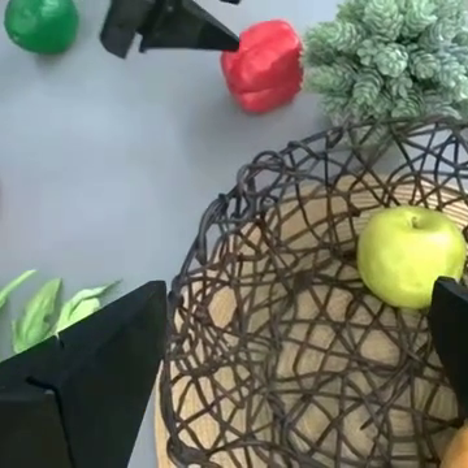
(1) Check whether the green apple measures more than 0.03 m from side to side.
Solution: yes
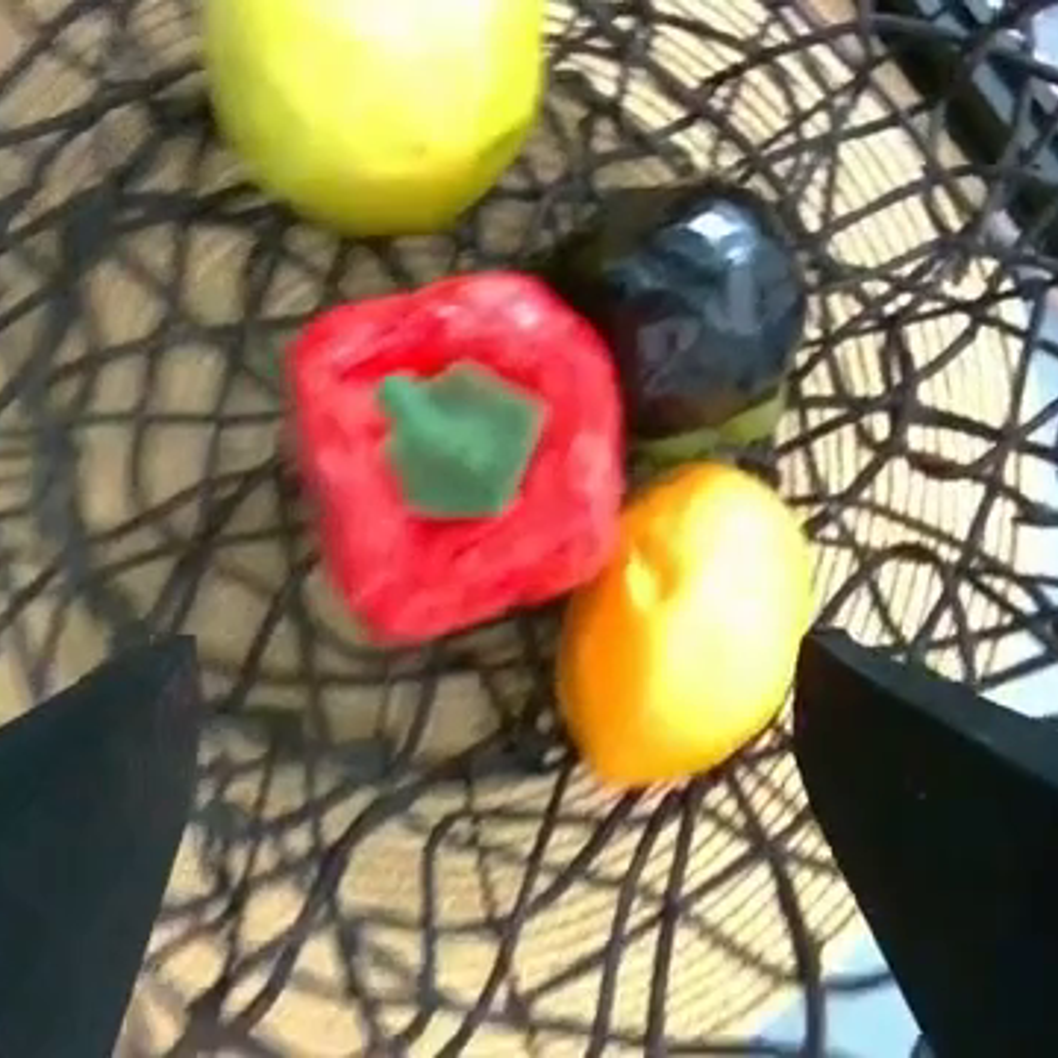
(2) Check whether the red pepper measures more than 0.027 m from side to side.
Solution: yes
